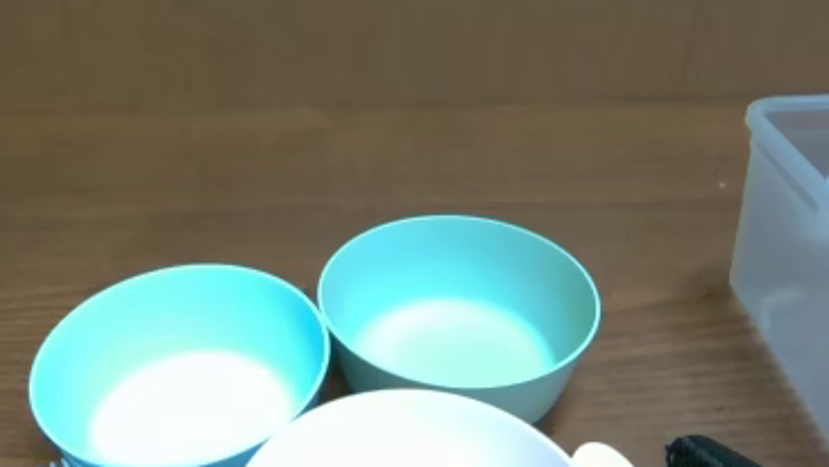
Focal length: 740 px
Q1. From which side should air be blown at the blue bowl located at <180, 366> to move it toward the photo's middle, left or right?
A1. left

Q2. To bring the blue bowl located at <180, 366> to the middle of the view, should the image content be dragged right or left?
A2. right

